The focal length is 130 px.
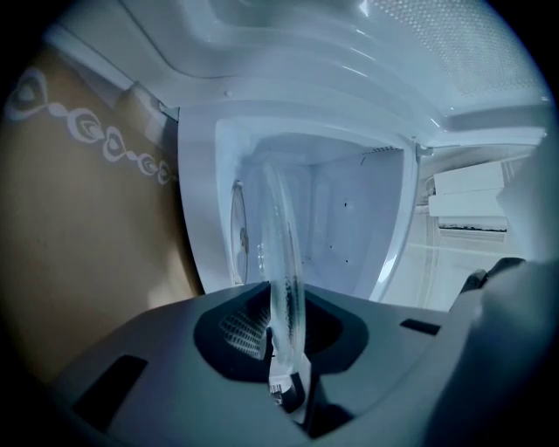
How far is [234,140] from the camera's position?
107 millimetres

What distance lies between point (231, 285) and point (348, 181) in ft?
0.769

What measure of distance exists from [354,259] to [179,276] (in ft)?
0.828

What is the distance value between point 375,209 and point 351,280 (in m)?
0.133

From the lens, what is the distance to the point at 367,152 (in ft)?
0.459

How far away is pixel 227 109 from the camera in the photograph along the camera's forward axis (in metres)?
0.064

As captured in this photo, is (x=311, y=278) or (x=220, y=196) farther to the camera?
(x=311, y=278)

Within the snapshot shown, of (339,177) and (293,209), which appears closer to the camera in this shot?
(339,177)

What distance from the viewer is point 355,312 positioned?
2.15 inches

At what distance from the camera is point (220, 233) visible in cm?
9.3

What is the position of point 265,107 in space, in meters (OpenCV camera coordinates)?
(-0.009, -0.071, 0.067)

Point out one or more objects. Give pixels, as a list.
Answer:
- plate [284,254]

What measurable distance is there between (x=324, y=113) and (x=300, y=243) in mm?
355

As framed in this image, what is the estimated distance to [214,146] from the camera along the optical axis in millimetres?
76

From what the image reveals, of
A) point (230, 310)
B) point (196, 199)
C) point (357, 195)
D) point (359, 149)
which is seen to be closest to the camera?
point (230, 310)

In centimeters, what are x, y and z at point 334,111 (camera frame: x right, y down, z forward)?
(3.6, -7.3, 6.8)

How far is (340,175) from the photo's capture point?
0.234 metres

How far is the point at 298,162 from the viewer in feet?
1.011
